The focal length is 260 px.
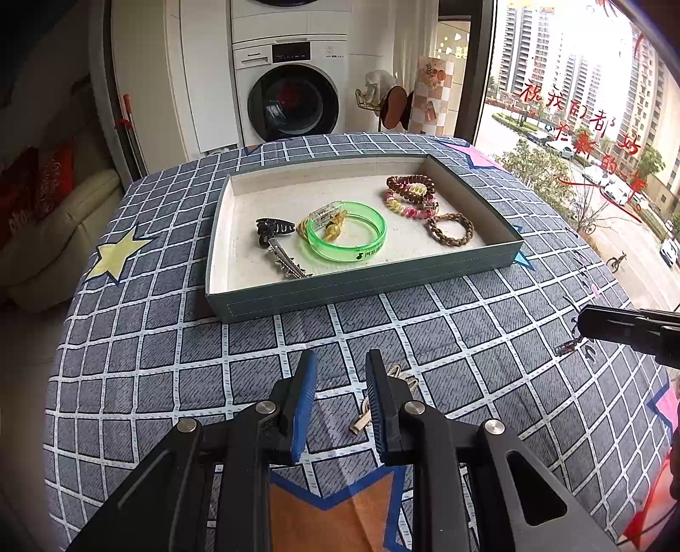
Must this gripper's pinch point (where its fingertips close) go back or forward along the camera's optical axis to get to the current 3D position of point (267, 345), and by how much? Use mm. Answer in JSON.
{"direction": "forward", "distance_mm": 50}

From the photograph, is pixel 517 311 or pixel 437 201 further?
pixel 437 201

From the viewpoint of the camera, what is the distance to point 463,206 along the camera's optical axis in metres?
0.30

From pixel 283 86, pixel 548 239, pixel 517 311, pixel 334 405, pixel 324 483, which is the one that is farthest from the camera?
pixel 283 86

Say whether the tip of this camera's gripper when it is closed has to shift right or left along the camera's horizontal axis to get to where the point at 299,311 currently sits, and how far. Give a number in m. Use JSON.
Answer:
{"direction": "left", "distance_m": 0.033}

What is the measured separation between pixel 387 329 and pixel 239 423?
13.7cm

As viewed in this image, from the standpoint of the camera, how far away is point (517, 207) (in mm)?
320

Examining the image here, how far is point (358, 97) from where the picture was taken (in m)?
1.15

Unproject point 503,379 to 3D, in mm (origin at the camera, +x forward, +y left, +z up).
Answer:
(162, -121, -67)

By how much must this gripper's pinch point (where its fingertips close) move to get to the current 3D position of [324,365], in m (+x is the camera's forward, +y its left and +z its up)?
(0.040, 0.012, -0.016)

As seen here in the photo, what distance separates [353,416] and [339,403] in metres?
0.01

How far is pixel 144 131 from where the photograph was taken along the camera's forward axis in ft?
2.31

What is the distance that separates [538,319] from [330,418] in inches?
7.93

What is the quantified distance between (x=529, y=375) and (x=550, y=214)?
32.8 centimetres

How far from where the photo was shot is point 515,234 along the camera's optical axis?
22.4cm

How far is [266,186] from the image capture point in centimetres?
31.7

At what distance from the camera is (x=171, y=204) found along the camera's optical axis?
0.32 m

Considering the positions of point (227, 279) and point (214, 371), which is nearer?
point (214, 371)

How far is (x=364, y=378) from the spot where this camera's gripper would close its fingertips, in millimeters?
46

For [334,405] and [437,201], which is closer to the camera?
[334,405]

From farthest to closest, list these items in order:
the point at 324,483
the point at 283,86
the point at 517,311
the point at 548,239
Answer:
1. the point at 283,86
2. the point at 548,239
3. the point at 517,311
4. the point at 324,483

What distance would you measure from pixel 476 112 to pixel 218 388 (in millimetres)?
1423

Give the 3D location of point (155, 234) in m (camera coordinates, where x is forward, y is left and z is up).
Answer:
(0.272, 0.243, 0.073)

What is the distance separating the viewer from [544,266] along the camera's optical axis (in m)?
0.24

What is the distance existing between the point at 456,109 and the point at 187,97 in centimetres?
139.4

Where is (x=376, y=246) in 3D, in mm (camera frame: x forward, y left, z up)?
(229, -30, 38)

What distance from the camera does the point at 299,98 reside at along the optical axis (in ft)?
3.35
